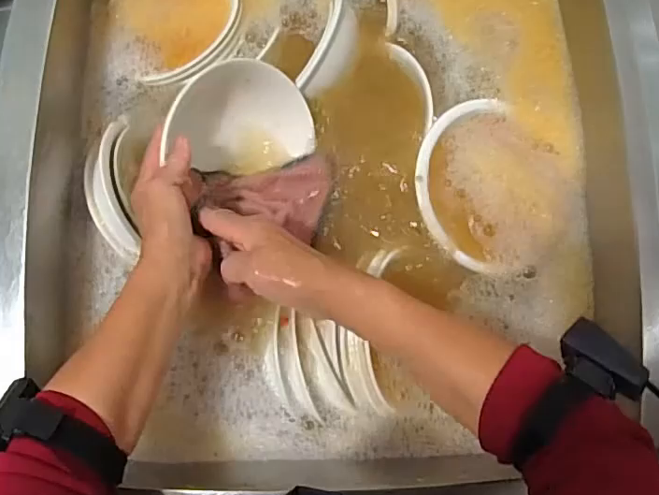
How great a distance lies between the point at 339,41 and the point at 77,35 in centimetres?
27.0

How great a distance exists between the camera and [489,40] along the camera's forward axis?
0.57 meters

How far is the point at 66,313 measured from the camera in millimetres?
499

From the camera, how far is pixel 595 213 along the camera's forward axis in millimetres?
534

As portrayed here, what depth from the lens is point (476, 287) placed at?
0.54 meters

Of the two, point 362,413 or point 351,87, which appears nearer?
point 362,413

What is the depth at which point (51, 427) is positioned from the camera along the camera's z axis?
0.993 ft

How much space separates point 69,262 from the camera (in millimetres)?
505

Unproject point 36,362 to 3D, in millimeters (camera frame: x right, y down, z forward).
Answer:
(-240, 90, 420)

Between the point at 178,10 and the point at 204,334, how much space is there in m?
0.33

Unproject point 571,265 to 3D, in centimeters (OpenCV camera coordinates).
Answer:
(24.6, 1.5, 55.0)

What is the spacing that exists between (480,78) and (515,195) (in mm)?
127

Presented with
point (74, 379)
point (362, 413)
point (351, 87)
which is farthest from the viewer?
point (351, 87)

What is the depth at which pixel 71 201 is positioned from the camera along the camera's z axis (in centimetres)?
50.7

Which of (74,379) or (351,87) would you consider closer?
(74,379)

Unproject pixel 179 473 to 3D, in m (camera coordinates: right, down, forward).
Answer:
(-0.129, 0.192, 0.455)

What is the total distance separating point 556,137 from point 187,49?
0.39 metres

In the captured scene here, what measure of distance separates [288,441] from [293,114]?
311 mm

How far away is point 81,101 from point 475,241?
1.355ft

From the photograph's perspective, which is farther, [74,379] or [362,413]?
[362,413]

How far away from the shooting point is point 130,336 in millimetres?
370

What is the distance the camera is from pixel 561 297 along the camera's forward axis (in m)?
0.55

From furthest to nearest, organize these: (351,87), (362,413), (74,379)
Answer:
(351,87) > (362,413) > (74,379)
